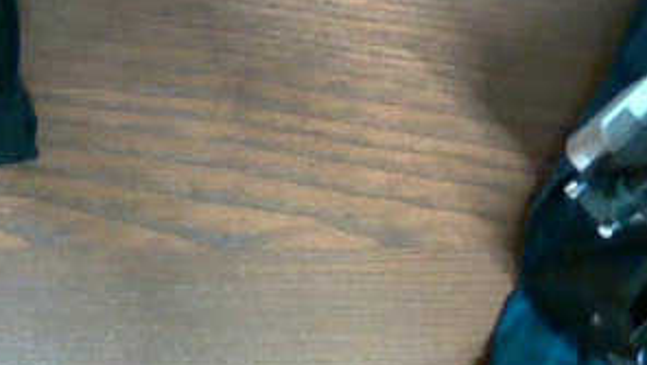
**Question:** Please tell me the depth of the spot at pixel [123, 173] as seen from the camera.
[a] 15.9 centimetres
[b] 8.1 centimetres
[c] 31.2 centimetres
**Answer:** c

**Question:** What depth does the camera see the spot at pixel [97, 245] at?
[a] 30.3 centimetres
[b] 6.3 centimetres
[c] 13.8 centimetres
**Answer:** a

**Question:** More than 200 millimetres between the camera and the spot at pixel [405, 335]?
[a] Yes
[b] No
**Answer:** a

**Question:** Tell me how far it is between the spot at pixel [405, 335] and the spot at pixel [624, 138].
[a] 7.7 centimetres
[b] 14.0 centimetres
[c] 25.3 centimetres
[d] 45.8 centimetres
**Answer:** b

